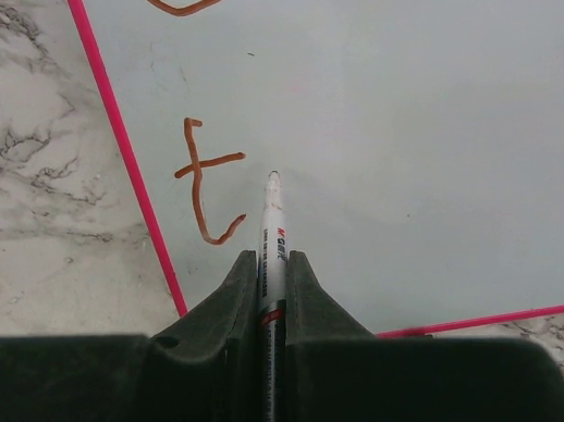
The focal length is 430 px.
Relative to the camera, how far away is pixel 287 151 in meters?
0.203

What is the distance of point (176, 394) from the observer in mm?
33

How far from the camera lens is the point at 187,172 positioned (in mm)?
207

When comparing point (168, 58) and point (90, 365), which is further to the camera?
point (168, 58)

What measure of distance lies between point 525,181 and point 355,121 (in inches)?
3.74

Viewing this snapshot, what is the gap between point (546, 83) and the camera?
0.625 feet

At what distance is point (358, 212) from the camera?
219 mm

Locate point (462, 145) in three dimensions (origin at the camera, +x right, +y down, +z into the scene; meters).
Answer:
(0.087, -0.032, 0.204)

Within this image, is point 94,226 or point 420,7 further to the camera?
point 94,226

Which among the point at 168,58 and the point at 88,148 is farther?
the point at 88,148

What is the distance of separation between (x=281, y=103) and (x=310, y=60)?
2.3 centimetres

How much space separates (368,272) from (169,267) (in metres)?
0.108

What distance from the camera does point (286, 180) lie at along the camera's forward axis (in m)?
0.210

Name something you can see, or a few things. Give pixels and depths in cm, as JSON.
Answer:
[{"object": "whiteboard", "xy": [433, 107], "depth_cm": 19.5}, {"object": "white marker", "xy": [271, 230], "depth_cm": 14.9}]

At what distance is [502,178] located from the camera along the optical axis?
0.212m

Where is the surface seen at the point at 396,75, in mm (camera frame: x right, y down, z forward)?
(51, -60, 188)

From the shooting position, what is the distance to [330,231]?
0.732 feet

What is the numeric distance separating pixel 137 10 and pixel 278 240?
112 mm
